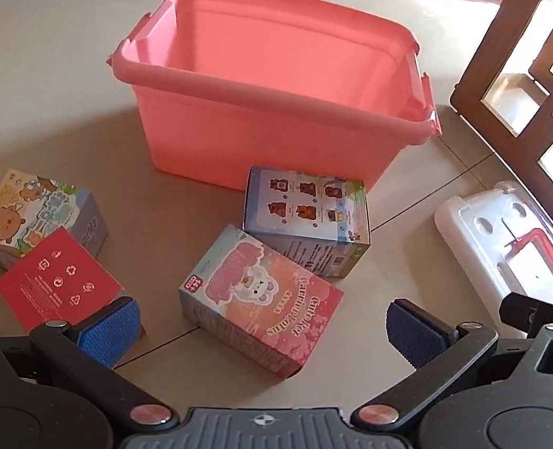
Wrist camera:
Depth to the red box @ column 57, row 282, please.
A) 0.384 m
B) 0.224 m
B)
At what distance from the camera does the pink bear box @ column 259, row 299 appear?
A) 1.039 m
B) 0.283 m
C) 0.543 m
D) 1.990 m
B)
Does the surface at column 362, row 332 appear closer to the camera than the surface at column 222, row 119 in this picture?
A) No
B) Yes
A)
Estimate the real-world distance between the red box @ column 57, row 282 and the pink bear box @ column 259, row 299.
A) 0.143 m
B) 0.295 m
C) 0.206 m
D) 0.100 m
A)
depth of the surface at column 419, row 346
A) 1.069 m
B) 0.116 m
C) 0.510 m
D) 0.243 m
B)
